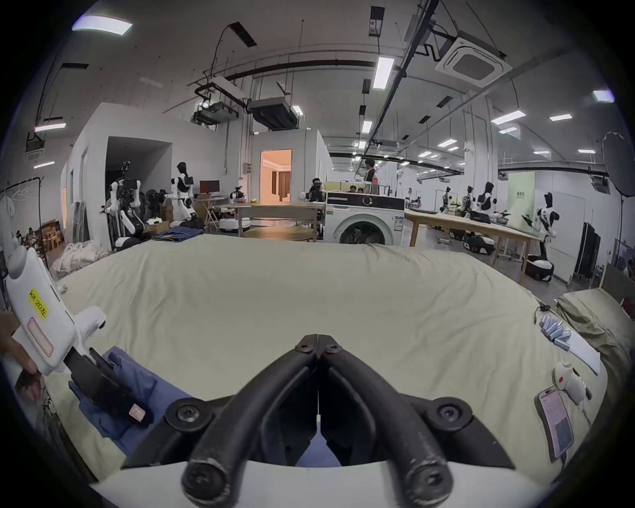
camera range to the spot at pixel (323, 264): 2 ft
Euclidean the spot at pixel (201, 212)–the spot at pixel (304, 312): 16 ft
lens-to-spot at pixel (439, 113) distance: 19 ft
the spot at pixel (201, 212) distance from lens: 13 ft
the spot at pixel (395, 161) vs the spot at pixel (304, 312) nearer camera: the spot at pixel (304, 312)
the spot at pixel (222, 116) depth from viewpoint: 14 ft
